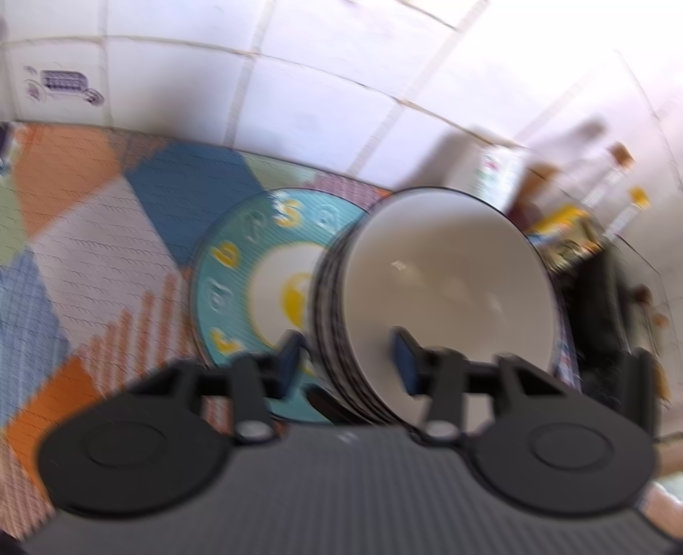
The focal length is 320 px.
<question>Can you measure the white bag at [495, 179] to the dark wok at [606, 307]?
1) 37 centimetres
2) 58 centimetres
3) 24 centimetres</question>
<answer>1) 37 centimetres</answer>
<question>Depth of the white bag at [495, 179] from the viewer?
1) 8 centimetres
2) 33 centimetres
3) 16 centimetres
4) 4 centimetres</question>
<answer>2) 33 centimetres</answer>
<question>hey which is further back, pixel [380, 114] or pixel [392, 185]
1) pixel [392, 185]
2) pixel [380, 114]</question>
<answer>1) pixel [392, 185]</answer>
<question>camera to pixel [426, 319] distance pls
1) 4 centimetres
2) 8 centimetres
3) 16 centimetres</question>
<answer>3) 16 centimetres</answer>
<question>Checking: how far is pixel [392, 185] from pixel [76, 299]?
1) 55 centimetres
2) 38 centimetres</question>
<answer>2) 38 centimetres</answer>
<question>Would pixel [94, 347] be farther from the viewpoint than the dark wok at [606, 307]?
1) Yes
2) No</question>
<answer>2) No</answer>
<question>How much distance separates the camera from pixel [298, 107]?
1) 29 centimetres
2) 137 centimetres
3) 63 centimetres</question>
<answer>1) 29 centimetres</answer>
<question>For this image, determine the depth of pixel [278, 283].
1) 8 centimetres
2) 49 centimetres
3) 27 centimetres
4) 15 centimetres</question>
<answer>3) 27 centimetres</answer>
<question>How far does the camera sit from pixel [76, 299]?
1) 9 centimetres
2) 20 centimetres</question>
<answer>2) 20 centimetres</answer>
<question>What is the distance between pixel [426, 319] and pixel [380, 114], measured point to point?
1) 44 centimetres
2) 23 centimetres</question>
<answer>2) 23 centimetres</answer>
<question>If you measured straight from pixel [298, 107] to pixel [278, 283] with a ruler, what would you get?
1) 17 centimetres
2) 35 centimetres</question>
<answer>1) 17 centimetres</answer>
